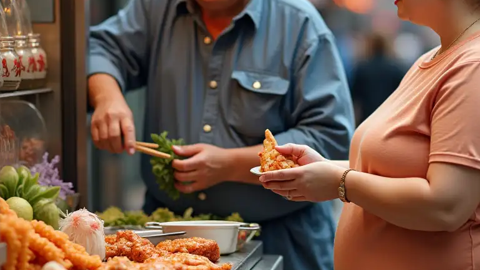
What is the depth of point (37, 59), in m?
3.64
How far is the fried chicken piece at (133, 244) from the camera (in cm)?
297.9
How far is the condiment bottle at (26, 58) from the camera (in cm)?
351.8
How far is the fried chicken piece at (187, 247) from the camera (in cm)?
306.8
